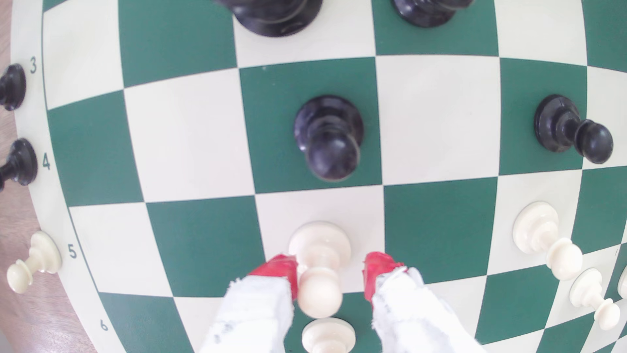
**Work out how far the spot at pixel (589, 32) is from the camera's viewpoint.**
98 mm

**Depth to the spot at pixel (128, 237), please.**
122 mm

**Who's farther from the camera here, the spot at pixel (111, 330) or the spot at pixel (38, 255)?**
The spot at pixel (111, 330)

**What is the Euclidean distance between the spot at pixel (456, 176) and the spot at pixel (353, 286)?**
49 mm

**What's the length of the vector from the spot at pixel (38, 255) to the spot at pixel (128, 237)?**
48 mm

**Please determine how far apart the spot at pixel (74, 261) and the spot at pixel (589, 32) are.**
210 mm

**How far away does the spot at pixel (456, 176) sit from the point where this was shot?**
117 mm

